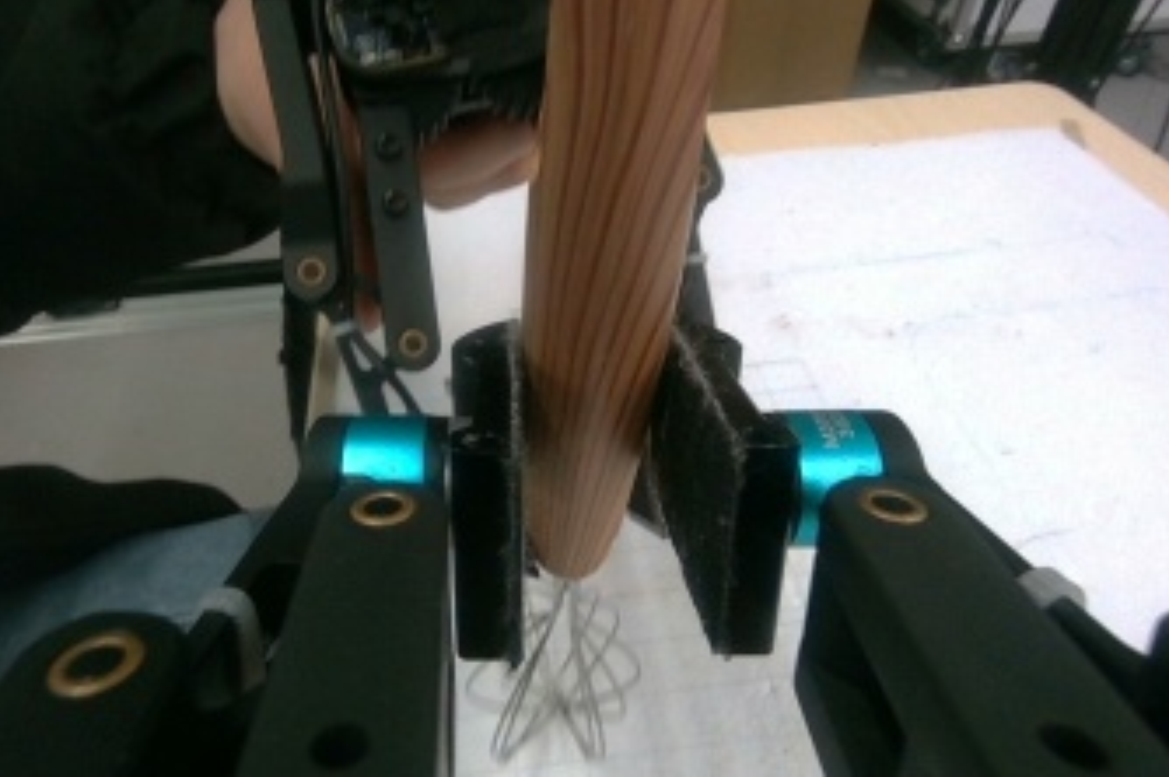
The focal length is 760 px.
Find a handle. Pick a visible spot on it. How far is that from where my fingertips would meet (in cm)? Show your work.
Where the fingertips would meet: at (572, 399), depth ≈ 11.2 cm
Handle: at (628, 201), depth ≈ 7.7 cm
Ahead = object depth - fingertip depth = 7.7 - 11.2 = -3.5 cm
Right of the fingertips ≈ 0.3 cm
Down from the fingertips ≈ -2.2 cm
Straight-line distance = sqrt(ahead^2 + right^2 + down^2) = sqrt((-3.5)^2 + 0.3^2 + (-2.2)^2) = 4.1 cm
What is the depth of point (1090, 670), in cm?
4.9
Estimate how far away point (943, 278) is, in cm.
43.2
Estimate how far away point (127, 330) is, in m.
1.477
